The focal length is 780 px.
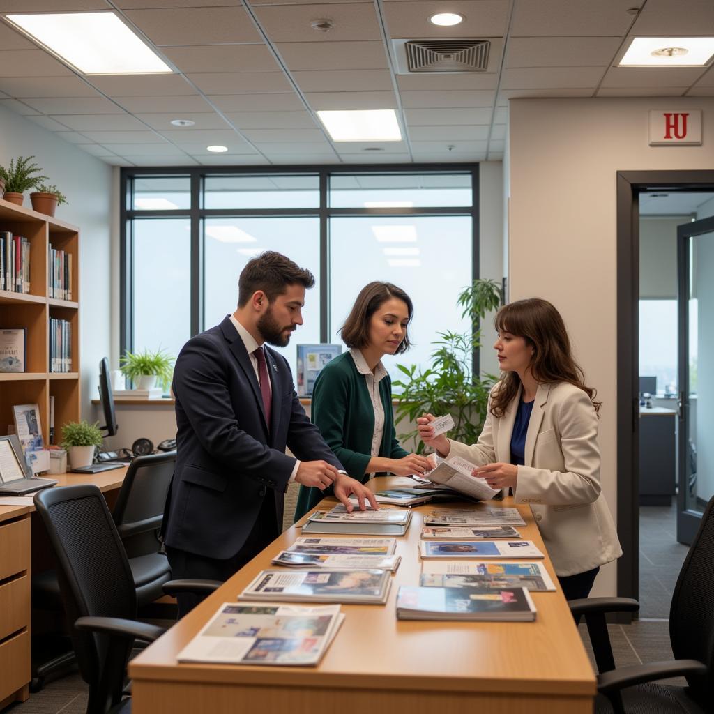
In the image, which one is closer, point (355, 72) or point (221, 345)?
point (221, 345)

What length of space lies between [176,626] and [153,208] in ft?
17.6

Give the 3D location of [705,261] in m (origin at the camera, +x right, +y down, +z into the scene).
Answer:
(2.55, -0.70, 5.70)

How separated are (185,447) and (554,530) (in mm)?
1132

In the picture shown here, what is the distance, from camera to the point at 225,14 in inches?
133

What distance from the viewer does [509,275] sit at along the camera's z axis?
15.0 ft

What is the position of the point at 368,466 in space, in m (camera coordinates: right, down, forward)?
(0.04, 0.37, 2.60)

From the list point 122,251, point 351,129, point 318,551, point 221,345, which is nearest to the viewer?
point 318,551

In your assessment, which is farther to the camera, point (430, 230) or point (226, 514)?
point (430, 230)

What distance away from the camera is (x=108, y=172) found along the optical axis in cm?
614

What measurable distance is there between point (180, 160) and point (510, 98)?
2.68m

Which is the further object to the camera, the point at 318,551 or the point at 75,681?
the point at 75,681

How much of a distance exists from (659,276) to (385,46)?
21.0 feet

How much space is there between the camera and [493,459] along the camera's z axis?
2.79 meters

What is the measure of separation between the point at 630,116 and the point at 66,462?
3774 mm

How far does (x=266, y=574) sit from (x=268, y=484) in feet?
1.81

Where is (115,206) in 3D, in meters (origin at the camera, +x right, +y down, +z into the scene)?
(-1.93, -1.20, 6.21)

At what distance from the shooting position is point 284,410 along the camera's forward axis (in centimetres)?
244

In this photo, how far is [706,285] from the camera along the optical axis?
18.9 feet

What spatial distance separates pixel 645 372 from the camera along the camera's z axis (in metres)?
9.16

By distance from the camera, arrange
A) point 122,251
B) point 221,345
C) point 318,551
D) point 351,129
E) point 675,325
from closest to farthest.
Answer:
point 318,551, point 221,345, point 351,129, point 122,251, point 675,325

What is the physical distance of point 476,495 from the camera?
8.10ft

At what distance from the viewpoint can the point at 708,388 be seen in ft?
19.2
